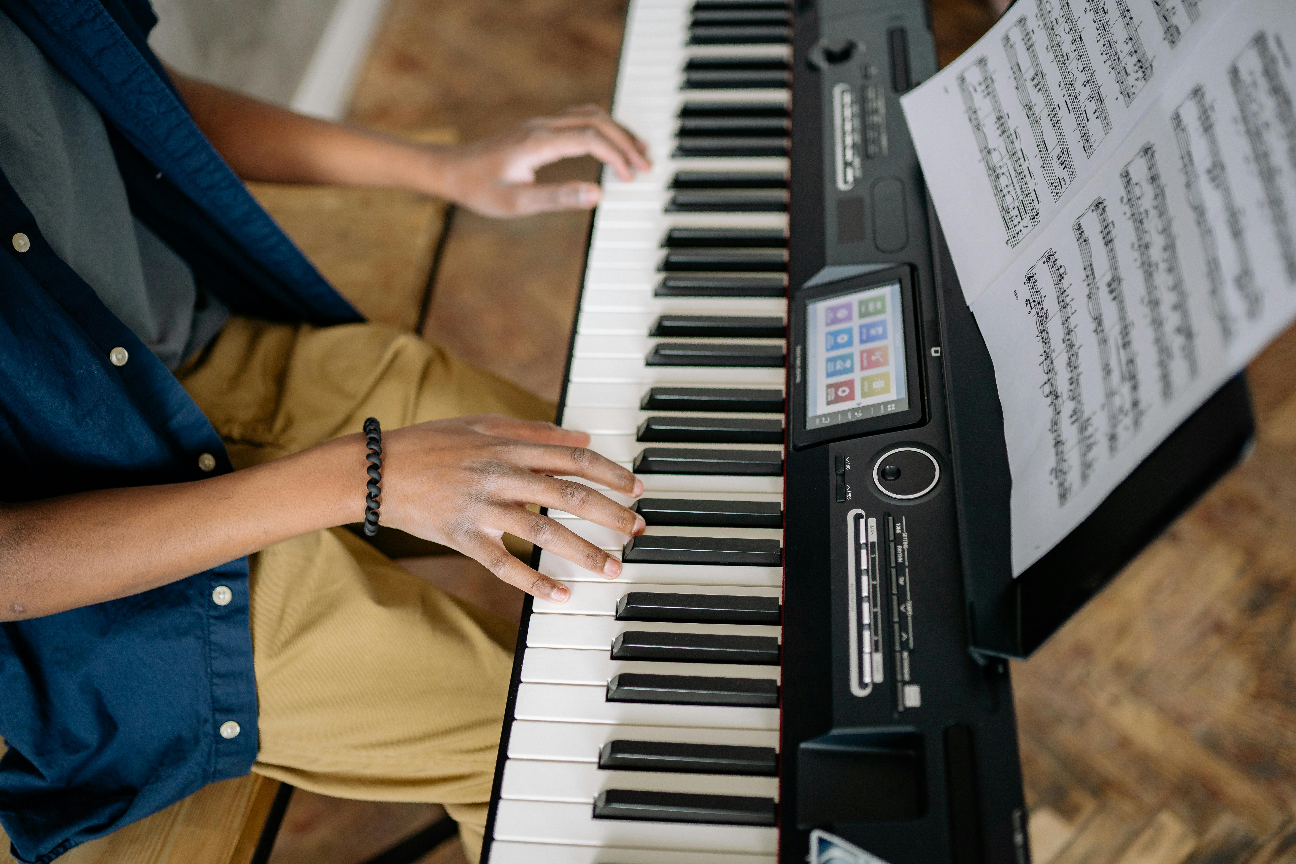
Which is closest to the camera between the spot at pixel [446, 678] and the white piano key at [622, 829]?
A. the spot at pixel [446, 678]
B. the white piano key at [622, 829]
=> B
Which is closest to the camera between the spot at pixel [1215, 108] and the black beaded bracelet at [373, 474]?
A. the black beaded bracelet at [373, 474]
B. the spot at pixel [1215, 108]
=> B
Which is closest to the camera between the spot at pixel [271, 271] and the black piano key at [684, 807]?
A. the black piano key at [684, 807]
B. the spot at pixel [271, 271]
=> A
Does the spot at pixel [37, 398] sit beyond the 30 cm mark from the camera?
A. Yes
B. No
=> A
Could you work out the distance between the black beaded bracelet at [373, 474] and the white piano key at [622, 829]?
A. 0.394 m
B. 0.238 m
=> B
